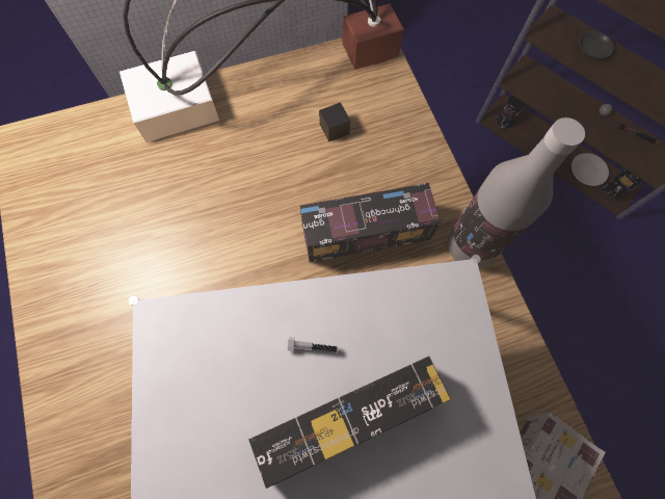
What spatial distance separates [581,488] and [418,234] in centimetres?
36.9

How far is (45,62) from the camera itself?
1.925 metres

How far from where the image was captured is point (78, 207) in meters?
0.726

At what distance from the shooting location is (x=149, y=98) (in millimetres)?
728

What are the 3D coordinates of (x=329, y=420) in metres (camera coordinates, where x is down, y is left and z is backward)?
(0.155, 0.002, -0.425)

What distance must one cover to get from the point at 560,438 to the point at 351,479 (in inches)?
11.17

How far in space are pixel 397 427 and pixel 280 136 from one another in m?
0.503

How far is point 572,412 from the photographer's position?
63.6 centimetres

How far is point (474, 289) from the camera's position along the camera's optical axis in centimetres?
51.2

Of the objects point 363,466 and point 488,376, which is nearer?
point 363,466

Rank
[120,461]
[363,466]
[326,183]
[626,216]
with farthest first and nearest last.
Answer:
1. [626,216]
2. [326,183]
3. [120,461]
4. [363,466]

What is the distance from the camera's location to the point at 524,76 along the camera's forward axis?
1.665m

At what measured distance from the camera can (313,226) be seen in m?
0.648

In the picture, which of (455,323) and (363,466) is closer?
(363,466)

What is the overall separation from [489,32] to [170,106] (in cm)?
174.7

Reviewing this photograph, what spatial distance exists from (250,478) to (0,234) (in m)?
1.672

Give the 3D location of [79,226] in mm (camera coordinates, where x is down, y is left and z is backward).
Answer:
(-36, 387, -715)

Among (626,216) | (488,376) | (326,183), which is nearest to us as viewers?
(488,376)

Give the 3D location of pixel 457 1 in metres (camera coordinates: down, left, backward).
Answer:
(-1.101, -0.556, -2.076)

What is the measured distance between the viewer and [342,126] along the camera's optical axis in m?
0.749

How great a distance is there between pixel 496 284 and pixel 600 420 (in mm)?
1115

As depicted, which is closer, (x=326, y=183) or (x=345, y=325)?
(x=345, y=325)

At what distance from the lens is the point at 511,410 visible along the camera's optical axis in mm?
470
